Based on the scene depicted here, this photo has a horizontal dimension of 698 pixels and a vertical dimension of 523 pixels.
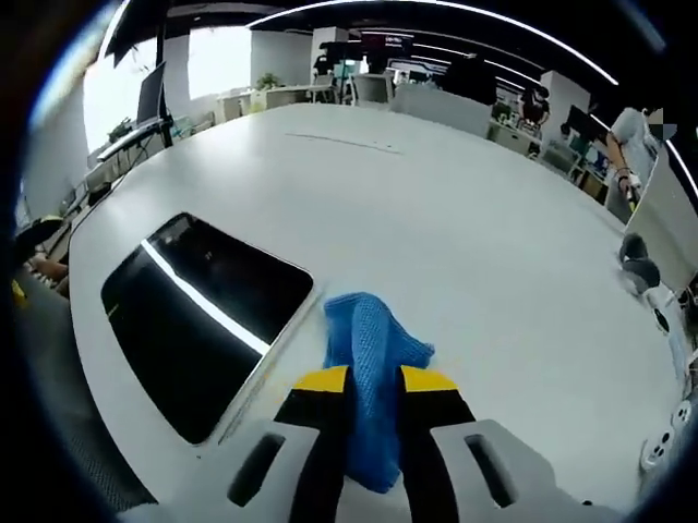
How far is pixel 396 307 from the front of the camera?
0.165 meters

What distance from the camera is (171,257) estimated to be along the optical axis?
171 millimetres

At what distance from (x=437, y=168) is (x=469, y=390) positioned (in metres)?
0.373

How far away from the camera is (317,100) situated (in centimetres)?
337.7

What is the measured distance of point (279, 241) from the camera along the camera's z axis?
20.3 cm

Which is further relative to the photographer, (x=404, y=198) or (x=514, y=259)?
(x=404, y=198)

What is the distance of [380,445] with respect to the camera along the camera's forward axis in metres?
0.076

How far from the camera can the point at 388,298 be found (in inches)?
6.72

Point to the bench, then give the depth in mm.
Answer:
(458, 218), 263 mm

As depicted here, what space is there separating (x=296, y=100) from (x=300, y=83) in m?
1.352

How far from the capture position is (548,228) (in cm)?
29.4

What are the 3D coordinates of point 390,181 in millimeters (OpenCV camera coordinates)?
(41, -119, 314)

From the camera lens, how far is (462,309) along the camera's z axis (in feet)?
0.551

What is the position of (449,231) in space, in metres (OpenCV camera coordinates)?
(0.097, -0.036, 0.240)

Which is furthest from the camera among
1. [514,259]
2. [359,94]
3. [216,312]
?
[359,94]

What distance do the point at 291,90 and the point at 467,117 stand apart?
3.900 metres

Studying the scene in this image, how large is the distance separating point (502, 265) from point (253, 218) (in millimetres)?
270

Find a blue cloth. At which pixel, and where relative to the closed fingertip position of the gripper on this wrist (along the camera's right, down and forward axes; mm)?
(371, 339), offset (-7, -19, -20)

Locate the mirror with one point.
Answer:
(196, 300)

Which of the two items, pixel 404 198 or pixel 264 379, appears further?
pixel 404 198
